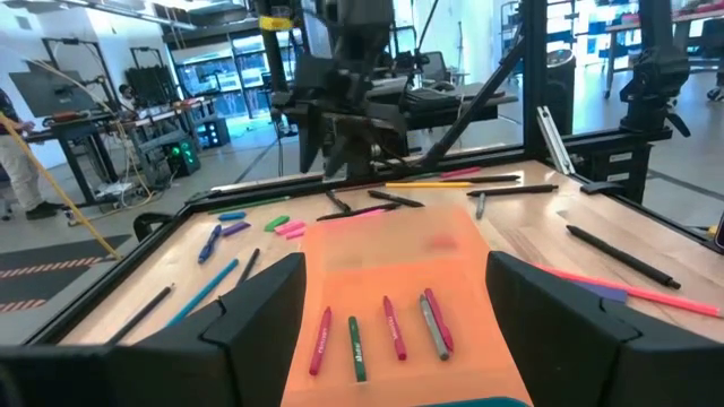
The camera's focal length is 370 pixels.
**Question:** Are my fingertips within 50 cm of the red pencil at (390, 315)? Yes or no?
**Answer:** yes

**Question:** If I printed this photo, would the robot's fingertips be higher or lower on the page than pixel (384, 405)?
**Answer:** higher

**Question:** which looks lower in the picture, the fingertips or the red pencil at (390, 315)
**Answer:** the red pencil at (390, 315)

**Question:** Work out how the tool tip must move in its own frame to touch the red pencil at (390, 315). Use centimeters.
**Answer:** right by 1.5, then down by 17.0, then forward by 20.8

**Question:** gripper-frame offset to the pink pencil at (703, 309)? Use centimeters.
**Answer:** right by 27.7, then down by 13.2, then forward by 16.5

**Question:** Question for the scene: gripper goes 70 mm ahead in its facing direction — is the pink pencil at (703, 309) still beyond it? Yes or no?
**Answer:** yes

